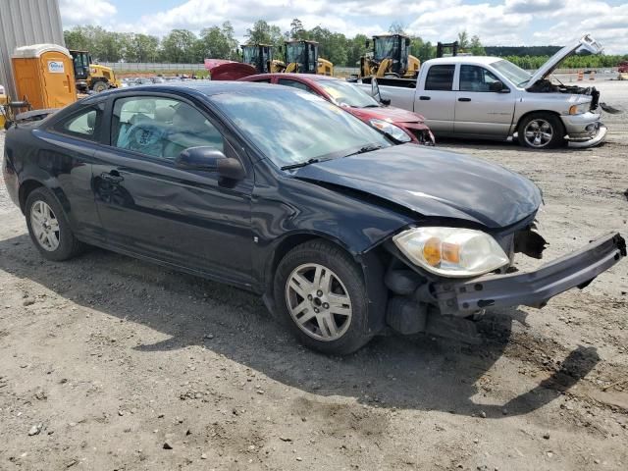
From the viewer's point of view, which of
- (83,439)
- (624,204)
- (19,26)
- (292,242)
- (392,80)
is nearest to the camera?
(83,439)

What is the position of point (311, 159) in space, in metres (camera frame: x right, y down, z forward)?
(-0.02, -0.51, 3.62)

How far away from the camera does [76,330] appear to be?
12.5ft

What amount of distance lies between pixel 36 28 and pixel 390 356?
17081 millimetres

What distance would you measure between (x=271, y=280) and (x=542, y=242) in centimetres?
180

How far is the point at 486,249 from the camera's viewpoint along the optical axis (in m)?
2.93

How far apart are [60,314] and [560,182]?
267 inches

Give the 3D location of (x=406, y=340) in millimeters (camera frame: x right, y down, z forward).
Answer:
(607, 690, 3543)

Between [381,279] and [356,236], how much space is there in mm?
290

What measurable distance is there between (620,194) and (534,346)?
15.1 ft

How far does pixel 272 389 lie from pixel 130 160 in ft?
6.95

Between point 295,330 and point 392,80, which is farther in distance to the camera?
point 392,80

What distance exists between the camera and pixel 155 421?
2.80 meters

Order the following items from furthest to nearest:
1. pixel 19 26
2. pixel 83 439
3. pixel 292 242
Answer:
pixel 19 26 > pixel 292 242 > pixel 83 439

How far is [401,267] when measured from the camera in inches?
121

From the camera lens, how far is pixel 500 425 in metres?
2.71

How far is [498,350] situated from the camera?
3391 mm

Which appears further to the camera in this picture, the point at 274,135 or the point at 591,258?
the point at 274,135

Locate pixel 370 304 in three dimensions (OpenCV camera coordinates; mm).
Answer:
(318, 390, 3051)

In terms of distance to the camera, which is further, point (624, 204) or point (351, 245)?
point (624, 204)

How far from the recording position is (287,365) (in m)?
3.28

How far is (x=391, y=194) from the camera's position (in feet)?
10.1

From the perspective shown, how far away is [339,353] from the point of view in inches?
129
